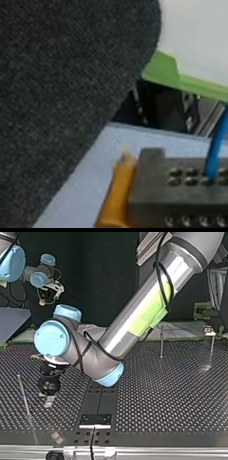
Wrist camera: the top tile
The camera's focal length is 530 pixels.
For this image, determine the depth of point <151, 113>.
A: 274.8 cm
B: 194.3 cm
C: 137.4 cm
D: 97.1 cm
D: 97.1 cm
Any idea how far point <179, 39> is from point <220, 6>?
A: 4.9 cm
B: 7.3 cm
B: 7.3 cm
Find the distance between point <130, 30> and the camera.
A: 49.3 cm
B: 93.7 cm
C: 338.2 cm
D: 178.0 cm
A: 49.3 cm
